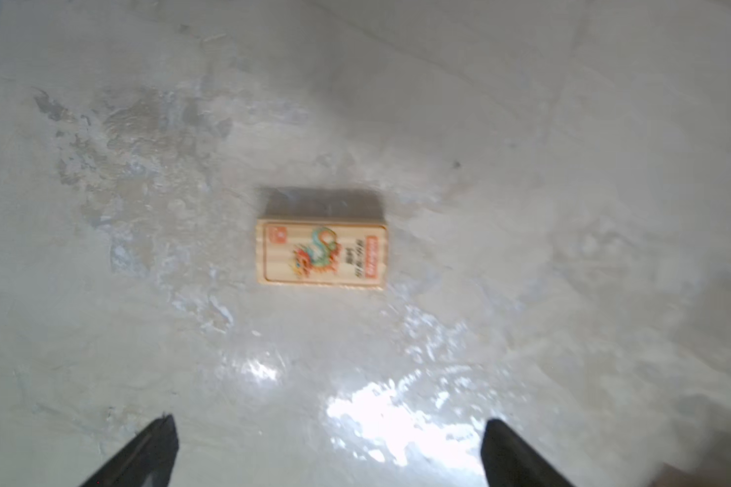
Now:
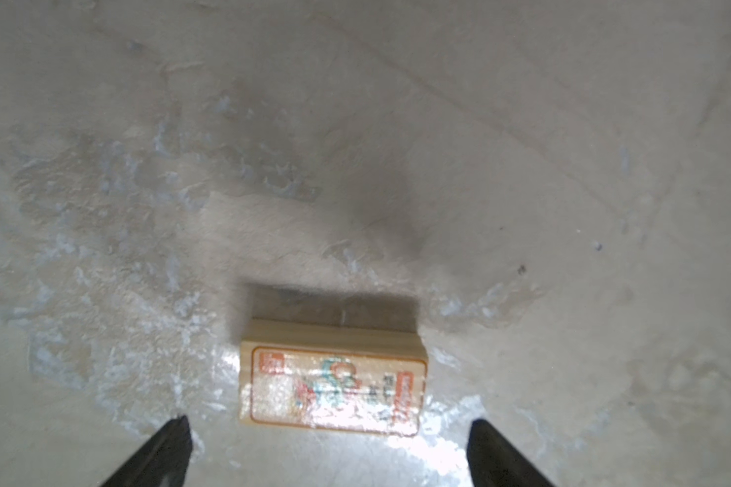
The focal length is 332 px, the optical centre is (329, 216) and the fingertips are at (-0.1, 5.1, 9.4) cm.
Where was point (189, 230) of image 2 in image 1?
[219, 151]
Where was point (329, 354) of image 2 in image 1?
[317, 225]
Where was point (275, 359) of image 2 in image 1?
[280, 231]
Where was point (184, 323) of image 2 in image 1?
[216, 220]
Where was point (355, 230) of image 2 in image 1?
[334, 143]
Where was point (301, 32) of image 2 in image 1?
[289, 8]
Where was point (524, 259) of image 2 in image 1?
[457, 157]
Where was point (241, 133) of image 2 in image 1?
[252, 80]
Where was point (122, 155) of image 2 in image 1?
[175, 101]
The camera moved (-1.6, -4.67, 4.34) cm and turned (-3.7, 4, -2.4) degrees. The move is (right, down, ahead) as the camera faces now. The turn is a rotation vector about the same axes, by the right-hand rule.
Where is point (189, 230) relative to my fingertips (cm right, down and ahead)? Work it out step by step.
Same point in image 1: (219, 151)
Lens distortion: small
With the camera's turn undone = (219, 151) rotated by (3.7, -4, 2.4) degrees = (194, 121)
Shift in y = 121 − 230 = -109 px
Pixels from centre = 121 − 216 = -95 px
Depth = (focal length × move down − pixels from centre × move ahead) / shift = (332 × (-4.67) − (-95) × 4.34) / (-109) = (-1550.44 − (-412.3)) / (-109) = -1138.14 / (-109) = 10.4 cm
Right of the camera = (x − centre x) × depth / focal length = (189 − 329) × 10.4 / 332 = -4.4 cm
Down from the camera = (y − centre y) × depth / focal length = (230 − 216) × 10.4 / 332 = 0.4 cm
Offset = (right, down, depth) − fingertips = (-4.4, 0.4, 10.4) − (-0.1, 5.1, 9.4) = (-4.3, -4.7, 1.0) cm
Between the fingers? no
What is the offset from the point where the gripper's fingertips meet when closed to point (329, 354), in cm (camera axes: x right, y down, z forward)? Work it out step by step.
Same point in image 1: (317, 225)
Lens distortion: small
With the camera's turn undone = (317, 225) rotated by (3.7, -4, 2.4) degrees = (294, 203)
Shift in y = 203 − 354 = -151 px
Pixels from centre = 203 − 216 = -13 px
Depth = (focal length × move down − pixels from centre × move ahead) / shift = (332 × (-4.67) − (-13) × 4.34) / (-151) = (-1550.44 − (-56.42)) / (-151) = -1494.02 / (-151) = 9.9 cm
Right of the camera ≈ 0.0 cm
Down from the camera ≈ 3.8 cm
Offset = (right, down, depth) − fingertips = (0.0, 3.8, 9.9) − (-0.1, 5.1, 9.4) = (0.1, -1.3, 0.5) cm
Between the fingers? maybe
